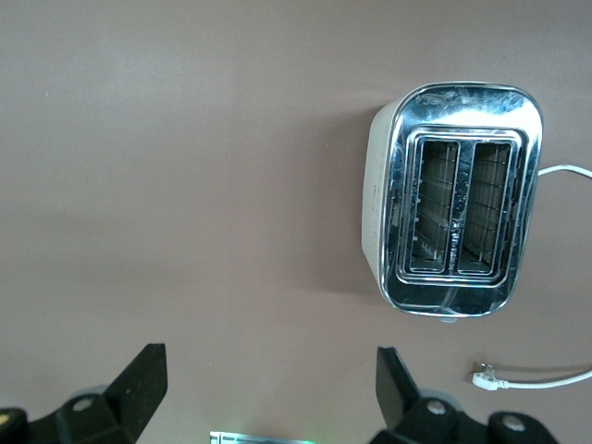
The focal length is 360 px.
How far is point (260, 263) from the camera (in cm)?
58.5
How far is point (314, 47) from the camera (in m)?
0.515
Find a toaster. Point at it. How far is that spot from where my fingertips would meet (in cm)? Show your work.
Where the fingertips would meet: at (274, 353), depth ≈ 16.4 cm
Toaster: at (453, 213), depth ≈ 37.6 cm
Ahead = object depth − fingertip depth = 37.6 − 16.4 = 21.2 cm
Right of the fingertips ≈ 17.5 cm
Down from the fingertips ≈ -7.1 cm
Distance = √(ahead² + right² + down²) = √(21.2² + 17.5² + (-7.1)²) = 28.4 cm
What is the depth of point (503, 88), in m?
0.346
